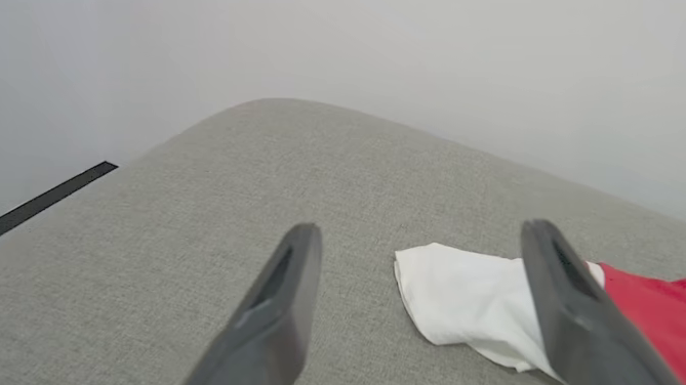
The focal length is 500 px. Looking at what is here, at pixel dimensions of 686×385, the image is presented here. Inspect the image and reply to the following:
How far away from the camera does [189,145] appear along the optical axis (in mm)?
404

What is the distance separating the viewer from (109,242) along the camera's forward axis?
309 mm

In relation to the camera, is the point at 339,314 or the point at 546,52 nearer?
the point at 339,314

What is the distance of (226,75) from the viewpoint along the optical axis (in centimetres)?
72.3

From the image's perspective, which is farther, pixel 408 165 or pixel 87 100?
pixel 87 100

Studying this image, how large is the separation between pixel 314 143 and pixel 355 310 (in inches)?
7.16

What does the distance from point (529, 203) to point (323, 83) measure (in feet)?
1.210

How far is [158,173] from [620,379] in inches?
13.71

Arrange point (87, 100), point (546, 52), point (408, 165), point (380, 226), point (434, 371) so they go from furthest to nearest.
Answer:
point (87, 100) → point (546, 52) → point (408, 165) → point (380, 226) → point (434, 371)

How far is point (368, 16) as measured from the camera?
59.3cm

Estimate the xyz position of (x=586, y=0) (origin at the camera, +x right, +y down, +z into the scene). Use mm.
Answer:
(254, -203, 488)

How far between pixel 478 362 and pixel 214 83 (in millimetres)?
598

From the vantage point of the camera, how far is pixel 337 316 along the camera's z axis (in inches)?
10.57

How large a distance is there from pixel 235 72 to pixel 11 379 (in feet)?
1.752

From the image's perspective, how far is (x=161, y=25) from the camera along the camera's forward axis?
28.57 inches

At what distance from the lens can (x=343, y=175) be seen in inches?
14.95

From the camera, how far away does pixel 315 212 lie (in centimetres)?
33.7

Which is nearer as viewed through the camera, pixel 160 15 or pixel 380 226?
pixel 380 226

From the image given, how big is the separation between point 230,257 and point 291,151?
130 mm

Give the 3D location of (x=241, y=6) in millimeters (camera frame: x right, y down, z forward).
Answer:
(-129, -239, 658)

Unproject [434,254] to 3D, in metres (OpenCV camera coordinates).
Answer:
(0.054, 0.037, 0.298)

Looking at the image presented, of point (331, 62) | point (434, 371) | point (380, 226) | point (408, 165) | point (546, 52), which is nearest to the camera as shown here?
point (434, 371)

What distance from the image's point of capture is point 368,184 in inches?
14.67
